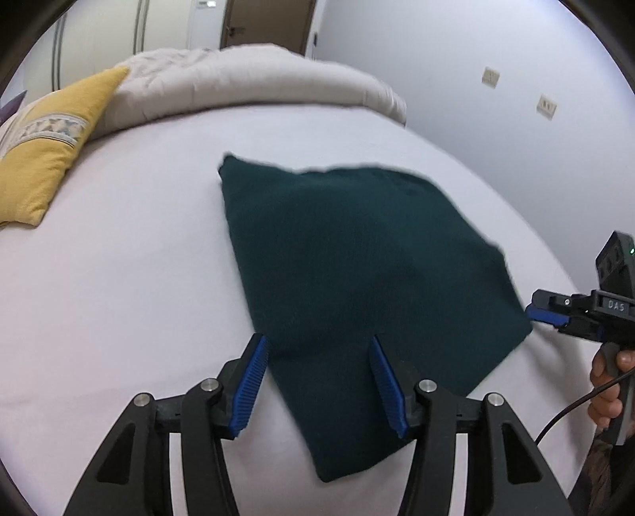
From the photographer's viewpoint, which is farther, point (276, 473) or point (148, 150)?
point (148, 150)

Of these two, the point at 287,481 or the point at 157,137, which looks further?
the point at 157,137

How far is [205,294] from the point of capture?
0.615 ft

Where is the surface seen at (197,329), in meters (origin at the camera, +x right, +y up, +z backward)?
(-0.092, -0.043, -0.167)

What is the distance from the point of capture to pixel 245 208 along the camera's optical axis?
8.07 inches

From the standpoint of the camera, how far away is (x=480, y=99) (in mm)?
748

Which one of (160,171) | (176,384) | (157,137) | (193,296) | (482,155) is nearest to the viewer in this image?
(176,384)

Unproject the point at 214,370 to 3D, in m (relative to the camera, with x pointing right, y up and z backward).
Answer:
(-0.072, -0.068, -0.150)

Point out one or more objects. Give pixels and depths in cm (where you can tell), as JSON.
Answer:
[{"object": "rolled cream duvet", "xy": [246, 79], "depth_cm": 45.1}, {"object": "folded dark green garment", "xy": [357, 278]}, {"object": "yellow pillow", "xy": [43, 158]}, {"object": "white-sheeted bed", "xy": [119, 278], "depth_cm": 17.9}]

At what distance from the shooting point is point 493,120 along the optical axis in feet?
2.441

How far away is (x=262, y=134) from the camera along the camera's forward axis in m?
0.402

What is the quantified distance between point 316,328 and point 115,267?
0.211m

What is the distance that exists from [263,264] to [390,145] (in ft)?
1.411

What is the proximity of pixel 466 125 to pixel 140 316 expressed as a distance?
1387 millimetres

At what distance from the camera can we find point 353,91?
0.569 meters

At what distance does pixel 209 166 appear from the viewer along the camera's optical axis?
12.24 inches

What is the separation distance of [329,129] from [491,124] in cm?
93.8

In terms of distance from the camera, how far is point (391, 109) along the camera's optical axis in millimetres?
639
